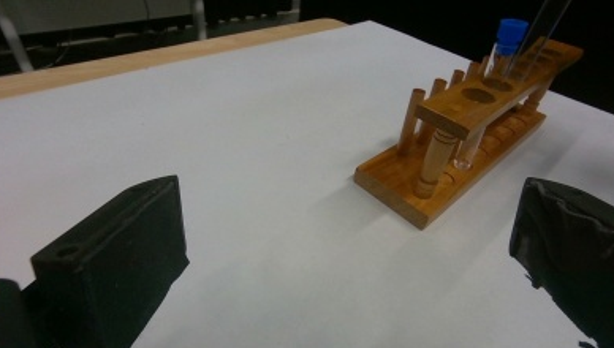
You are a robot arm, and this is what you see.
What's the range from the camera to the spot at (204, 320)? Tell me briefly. I'd estimate 18 centimetres.
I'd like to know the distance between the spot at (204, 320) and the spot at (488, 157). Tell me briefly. It's about 26 centimetres.
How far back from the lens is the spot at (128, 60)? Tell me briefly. 45 centimetres from the camera.
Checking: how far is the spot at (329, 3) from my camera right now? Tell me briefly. Close to 141 centimetres.
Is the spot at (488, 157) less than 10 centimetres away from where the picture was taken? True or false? false
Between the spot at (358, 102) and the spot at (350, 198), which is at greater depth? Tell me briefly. The farther one is the spot at (358, 102).
